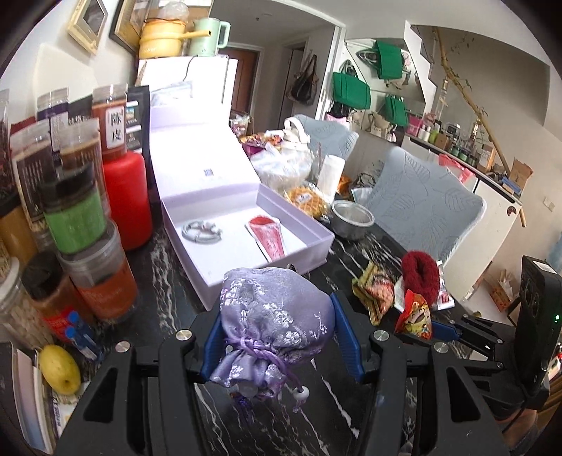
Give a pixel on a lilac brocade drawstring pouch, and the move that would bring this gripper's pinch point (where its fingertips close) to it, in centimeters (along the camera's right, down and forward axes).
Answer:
(274, 316), offset (-0.2, -0.3, -4.8)

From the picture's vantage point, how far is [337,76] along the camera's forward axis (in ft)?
5.078

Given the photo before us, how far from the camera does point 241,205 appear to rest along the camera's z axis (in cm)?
47.0

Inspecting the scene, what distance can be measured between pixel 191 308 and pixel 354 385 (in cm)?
22.6

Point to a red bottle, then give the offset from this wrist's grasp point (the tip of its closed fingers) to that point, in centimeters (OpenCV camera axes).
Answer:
[128, 196], offset (-22.5, -9.5, 13.1)

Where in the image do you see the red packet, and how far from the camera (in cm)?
(415, 316), 15.5 cm

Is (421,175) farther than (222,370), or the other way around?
(421,175)

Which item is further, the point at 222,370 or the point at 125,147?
the point at 125,147

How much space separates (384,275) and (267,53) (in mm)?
4008

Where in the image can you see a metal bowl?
(353, 219)

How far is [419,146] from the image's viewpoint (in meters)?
1.396

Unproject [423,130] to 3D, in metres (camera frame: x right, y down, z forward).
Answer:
(1.215, -0.905, 1.354)

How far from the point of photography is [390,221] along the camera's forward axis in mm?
709

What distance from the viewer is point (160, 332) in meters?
0.214

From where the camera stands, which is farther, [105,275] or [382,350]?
[105,275]

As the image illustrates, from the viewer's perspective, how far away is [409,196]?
2.193ft

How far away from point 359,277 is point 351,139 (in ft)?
1.937

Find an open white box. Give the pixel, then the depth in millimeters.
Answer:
(234, 257), 343 millimeters

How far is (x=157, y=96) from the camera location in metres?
0.469

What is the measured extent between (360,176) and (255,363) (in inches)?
88.01

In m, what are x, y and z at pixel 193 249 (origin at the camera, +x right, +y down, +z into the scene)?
(-0.143, 0.020, 0.339)

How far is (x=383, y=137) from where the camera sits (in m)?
2.240

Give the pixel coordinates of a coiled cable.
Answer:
(202, 232)
